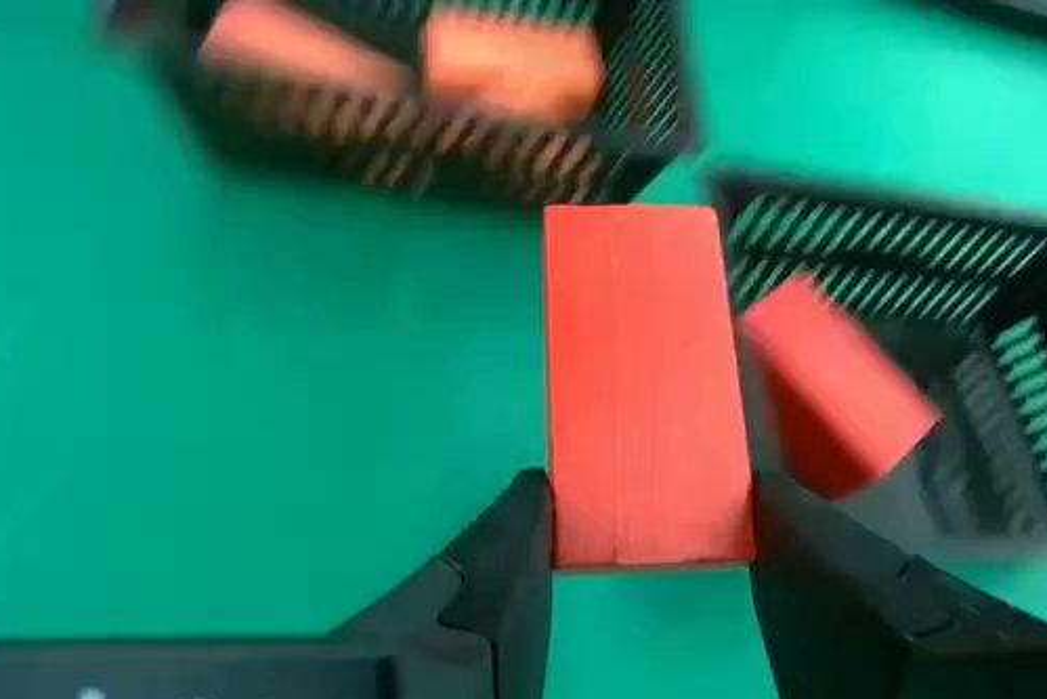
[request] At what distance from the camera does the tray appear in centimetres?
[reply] 24.1 centimeters
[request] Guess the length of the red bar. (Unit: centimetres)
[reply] 5.7 centimeters
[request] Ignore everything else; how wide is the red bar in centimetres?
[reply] 2.9 centimeters
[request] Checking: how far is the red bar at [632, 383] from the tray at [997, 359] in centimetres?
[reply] 19.8 centimeters
